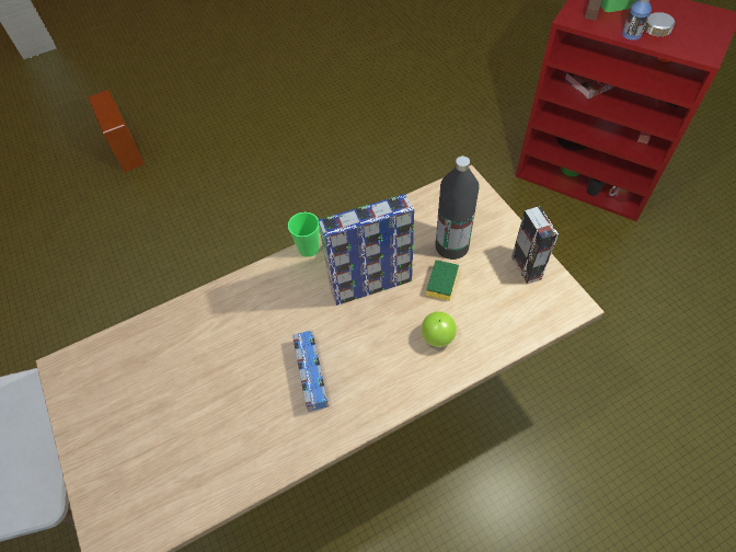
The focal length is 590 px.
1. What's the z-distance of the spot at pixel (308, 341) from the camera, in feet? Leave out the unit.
4.5
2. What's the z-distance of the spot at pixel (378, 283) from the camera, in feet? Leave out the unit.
4.7
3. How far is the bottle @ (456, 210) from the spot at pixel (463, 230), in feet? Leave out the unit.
0.3
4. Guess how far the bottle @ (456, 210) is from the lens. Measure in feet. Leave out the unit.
4.5
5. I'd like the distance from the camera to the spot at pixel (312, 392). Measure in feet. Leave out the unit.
4.2
